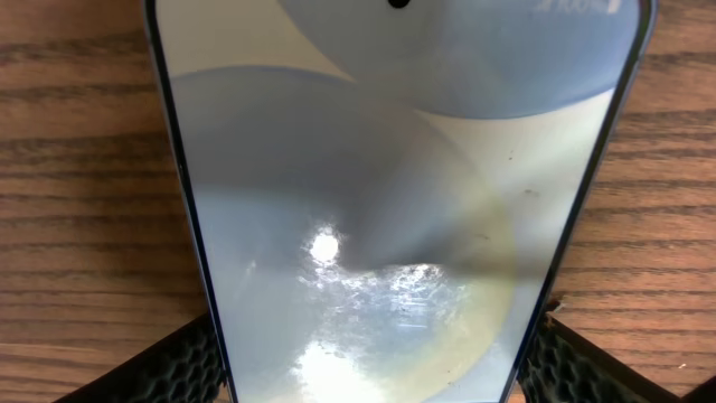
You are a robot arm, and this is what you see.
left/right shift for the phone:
right: 0.7 cm
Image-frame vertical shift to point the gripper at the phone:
up
